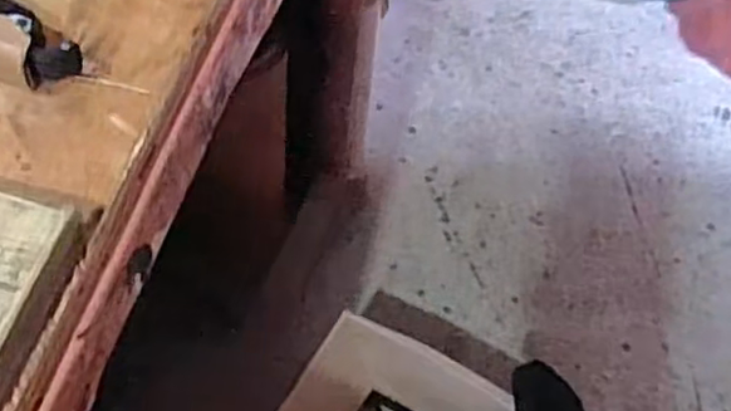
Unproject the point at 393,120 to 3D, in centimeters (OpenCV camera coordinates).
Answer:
(4.4, -14.0, 134.4)

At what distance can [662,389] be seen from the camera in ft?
3.743

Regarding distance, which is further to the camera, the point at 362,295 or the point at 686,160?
the point at 686,160

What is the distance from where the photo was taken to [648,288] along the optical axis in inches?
48.20

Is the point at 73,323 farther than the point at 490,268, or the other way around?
the point at 490,268

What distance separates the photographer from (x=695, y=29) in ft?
5.100

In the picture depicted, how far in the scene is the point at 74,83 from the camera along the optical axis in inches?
13.70

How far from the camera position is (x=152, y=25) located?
14.49 inches

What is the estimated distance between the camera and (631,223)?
4.194 ft

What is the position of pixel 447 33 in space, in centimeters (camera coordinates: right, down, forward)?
(14.4, -30.7, 146.6)

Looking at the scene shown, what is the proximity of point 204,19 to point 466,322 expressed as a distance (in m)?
0.857

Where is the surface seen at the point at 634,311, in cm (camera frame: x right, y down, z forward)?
(37.3, 14.5, 120.0)

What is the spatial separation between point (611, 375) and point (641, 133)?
1.406 feet

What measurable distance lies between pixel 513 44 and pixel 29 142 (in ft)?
4.026

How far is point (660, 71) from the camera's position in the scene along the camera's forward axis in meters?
1.445

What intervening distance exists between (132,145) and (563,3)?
1321 mm

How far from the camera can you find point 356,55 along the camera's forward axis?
95.7 centimetres

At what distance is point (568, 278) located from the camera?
1.221 meters

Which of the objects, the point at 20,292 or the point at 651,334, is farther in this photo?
the point at 651,334

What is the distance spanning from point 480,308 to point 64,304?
0.929 metres

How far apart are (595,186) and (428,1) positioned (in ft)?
1.507

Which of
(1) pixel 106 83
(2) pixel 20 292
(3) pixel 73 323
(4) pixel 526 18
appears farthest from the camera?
(4) pixel 526 18

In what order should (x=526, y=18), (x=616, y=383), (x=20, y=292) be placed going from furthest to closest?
1. (x=526, y=18)
2. (x=616, y=383)
3. (x=20, y=292)
